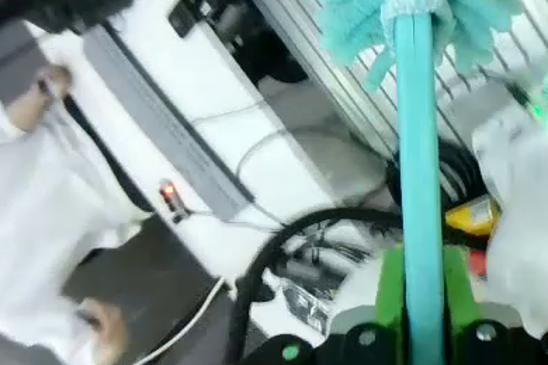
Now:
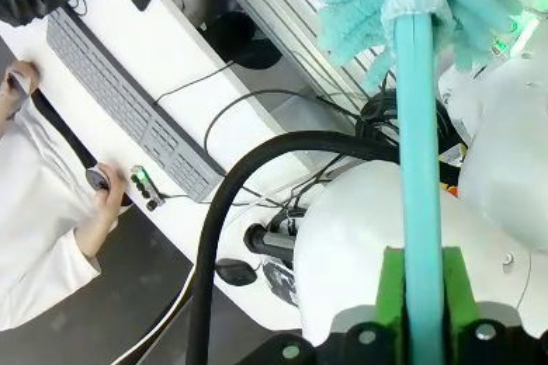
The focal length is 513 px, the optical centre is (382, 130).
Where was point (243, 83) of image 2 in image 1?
[280, 119]
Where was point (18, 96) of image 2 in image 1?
[49, 98]
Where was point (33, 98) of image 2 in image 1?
[64, 103]
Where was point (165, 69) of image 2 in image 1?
[201, 96]
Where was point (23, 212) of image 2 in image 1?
[47, 214]
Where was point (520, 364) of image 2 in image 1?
on the gripper
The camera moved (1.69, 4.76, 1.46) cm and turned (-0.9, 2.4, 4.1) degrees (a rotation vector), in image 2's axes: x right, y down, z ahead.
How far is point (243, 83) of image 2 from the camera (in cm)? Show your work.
Same point in image 1: (280, 119)
Lens distortion: small
Without the rotation = (280, 119) rotated by (0.9, -2.4, -4.1) degrees = (257, 119)
Disparity in y = 119 - 83 = 36 px
Pixels from centre = 119 - 130 = -11 px
Depth = (focal length * move down - pixels from centre * move ahead) / disparity = (513 * 4.76 - (-11) * 1.46) / 36 = (2441.88 - (-16.06)) / 36 = 2457.94 / 36 = 68.3 cm
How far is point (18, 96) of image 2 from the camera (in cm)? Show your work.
Same point in image 1: (49, 98)
Lens distortion: too large to triangulate
Depth by eye: about 93.0 cm
